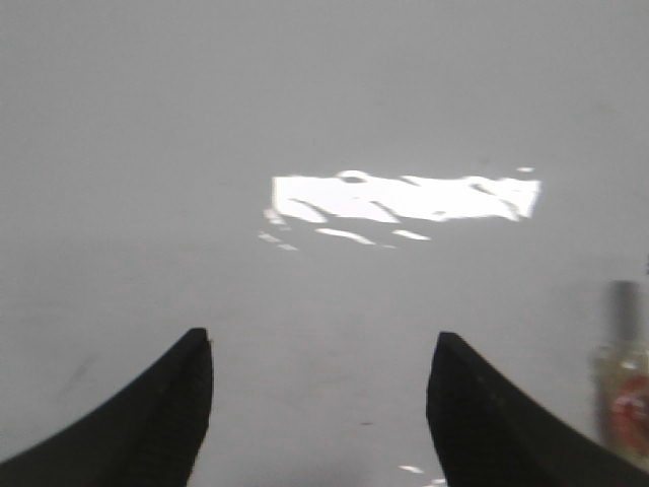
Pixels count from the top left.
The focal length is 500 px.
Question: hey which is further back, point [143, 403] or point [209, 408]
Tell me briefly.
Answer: point [209, 408]

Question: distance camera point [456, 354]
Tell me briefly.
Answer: 10.0 centimetres, roughly.

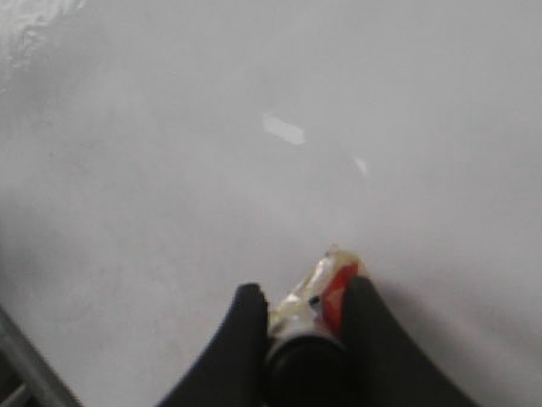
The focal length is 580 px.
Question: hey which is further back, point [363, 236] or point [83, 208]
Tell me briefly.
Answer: point [83, 208]

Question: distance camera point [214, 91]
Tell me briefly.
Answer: 23.9 centimetres, roughly.

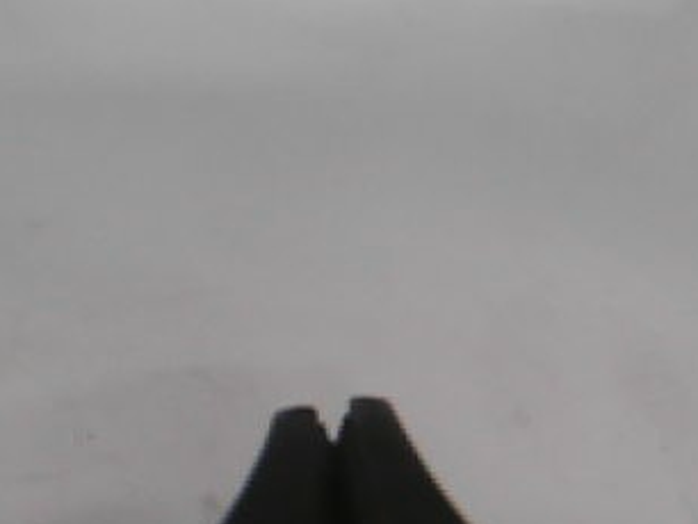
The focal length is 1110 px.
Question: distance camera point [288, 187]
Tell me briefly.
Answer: 15.5 centimetres, roughly.

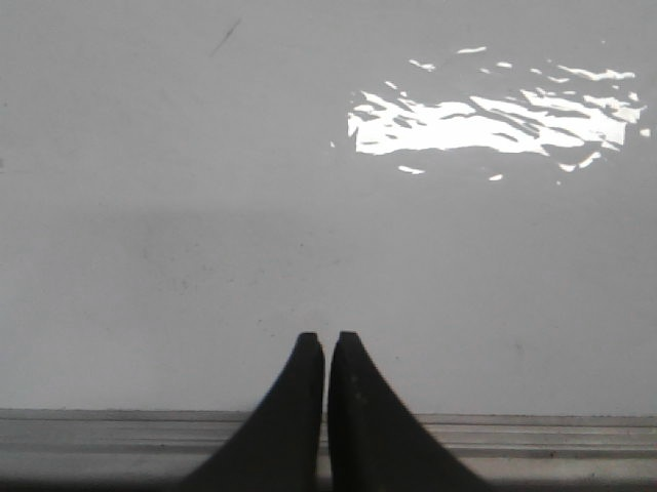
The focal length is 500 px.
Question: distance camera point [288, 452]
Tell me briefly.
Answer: 6.9 centimetres, roughly.

